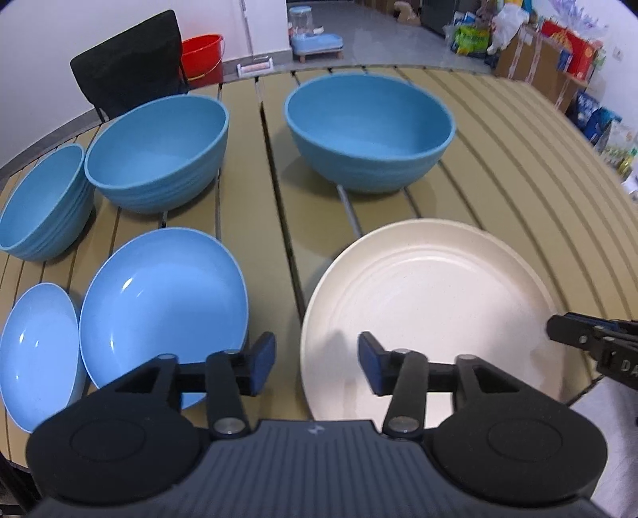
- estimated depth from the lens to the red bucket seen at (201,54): 41.1 in
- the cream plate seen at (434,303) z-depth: 8.0 in
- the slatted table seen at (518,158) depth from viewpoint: 11.9 in
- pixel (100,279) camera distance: 7.6 in
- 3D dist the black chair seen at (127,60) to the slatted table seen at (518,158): 39.4 in
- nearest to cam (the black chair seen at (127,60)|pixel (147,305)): Pixel (147,305)
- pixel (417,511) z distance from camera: 1.3 in
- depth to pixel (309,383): 6.3 in
